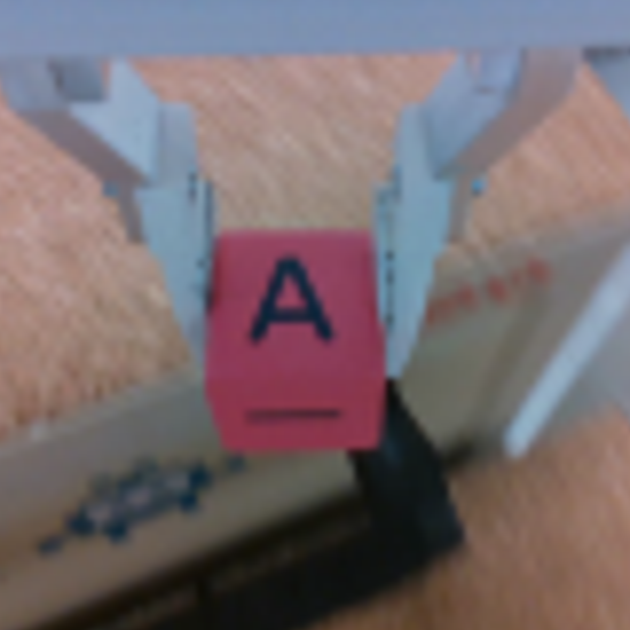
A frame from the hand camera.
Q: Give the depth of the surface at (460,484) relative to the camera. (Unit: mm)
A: 443 mm
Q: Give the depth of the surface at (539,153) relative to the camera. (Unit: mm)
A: 270 mm
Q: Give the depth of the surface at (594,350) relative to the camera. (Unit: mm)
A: 406 mm
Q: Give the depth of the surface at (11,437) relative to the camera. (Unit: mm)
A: 232 mm
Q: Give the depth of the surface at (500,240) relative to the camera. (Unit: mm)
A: 254 mm
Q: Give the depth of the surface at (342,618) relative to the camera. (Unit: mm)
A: 293 mm
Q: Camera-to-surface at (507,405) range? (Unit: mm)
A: 419 mm
